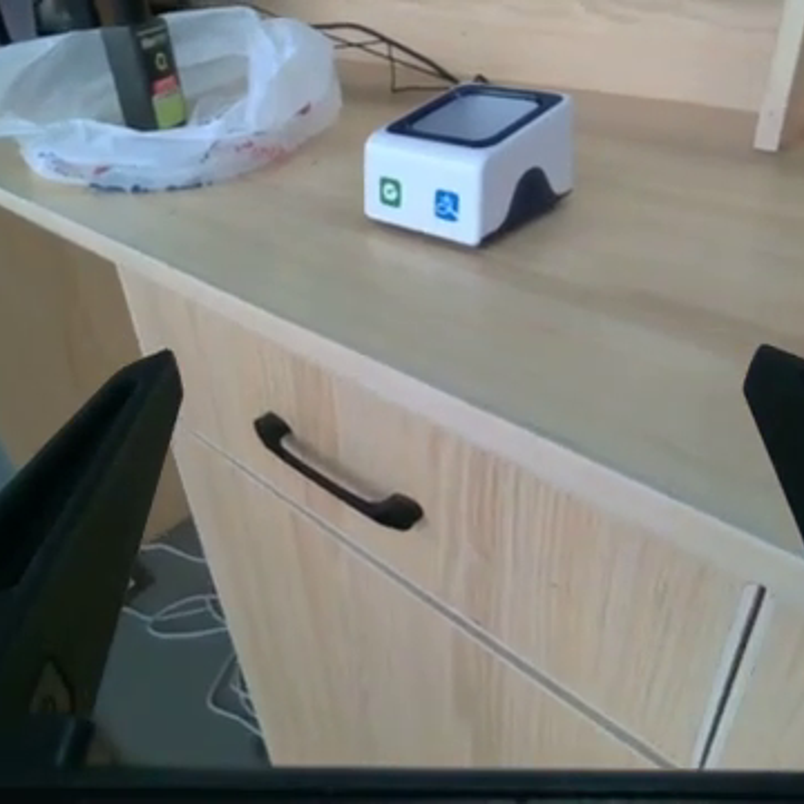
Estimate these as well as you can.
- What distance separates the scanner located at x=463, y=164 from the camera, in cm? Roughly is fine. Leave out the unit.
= 42
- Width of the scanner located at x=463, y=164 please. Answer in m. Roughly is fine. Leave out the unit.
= 0.14
